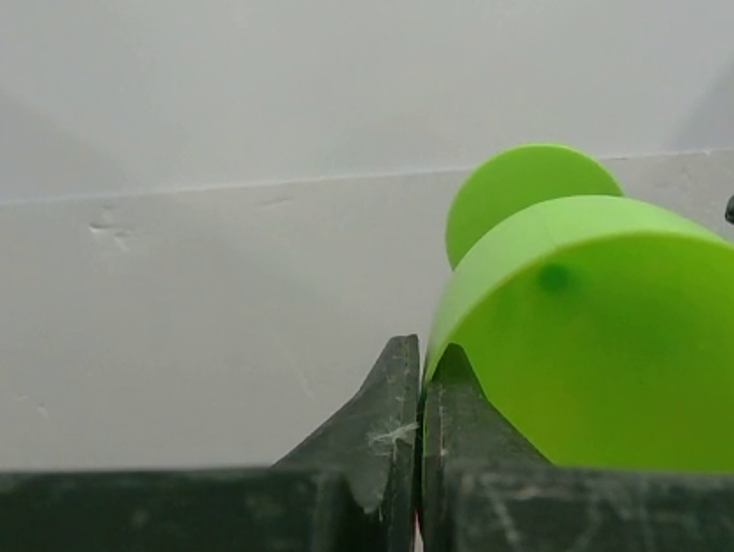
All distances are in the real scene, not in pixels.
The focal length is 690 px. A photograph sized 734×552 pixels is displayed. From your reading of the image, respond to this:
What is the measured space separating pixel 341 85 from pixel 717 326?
1.538 ft

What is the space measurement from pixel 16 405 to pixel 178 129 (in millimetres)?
231

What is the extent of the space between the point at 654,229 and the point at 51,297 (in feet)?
1.61

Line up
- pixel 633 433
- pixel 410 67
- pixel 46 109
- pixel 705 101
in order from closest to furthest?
1. pixel 633 433
2. pixel 46 109
3. pixel 410 67
4. pixel 705 101

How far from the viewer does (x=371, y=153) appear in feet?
1.87

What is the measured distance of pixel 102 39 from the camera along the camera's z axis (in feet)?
1.73

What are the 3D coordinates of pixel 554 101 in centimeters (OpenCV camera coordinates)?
(16.8, -15.7, 60.5)

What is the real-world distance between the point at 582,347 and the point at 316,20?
462mm

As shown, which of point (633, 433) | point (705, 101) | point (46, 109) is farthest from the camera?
point (705, 101)

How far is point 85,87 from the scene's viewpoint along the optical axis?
1.721 feet

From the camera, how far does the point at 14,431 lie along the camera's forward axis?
0.51 metres

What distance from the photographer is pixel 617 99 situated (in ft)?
2.03

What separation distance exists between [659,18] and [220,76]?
409 millimetres

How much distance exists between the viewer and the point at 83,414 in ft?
1.71

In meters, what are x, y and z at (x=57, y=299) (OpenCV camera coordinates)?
(-0.223, 0.017, 0.518)

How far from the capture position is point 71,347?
0.52m

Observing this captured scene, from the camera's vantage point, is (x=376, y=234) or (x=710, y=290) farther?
(x=376, y=234)

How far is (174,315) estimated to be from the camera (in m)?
0.54

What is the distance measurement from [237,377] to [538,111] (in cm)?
34.2

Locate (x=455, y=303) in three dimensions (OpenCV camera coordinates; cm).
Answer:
(1.7, 0.5, 12.9)

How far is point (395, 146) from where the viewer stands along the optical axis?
575mm

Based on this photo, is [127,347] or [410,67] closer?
[127,347]

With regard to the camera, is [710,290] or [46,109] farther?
[46,109]
